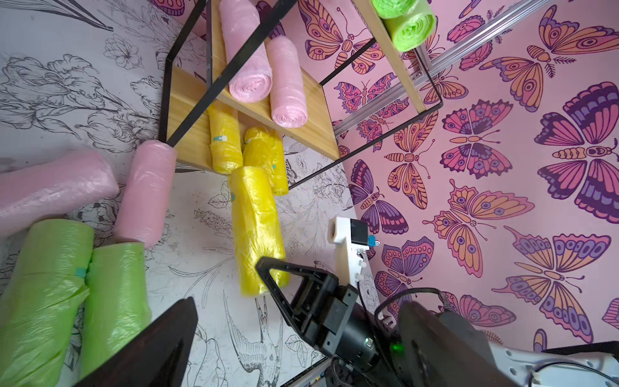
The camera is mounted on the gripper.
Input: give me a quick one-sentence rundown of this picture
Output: A black robot gripper is at a yellow plastic-looking roll, with more pink, green and yellow rolls around it and a pink butterfly-patterned backdrop to the right.
Input: Distance between end-effector fingertips and the teal sticker at (220,138) (centimeters)?
Output: 36.9
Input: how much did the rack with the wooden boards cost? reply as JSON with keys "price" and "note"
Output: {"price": null, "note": "can't tell the price from a photo"}
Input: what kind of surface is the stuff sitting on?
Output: A white surface printed with line drawings of flowers and plants.
